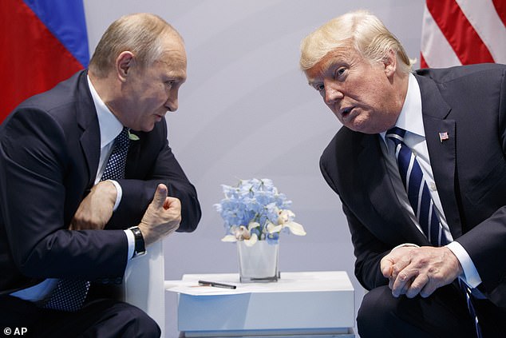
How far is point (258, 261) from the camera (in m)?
2.94
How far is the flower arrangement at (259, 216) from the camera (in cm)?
295.1
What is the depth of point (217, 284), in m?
2.85
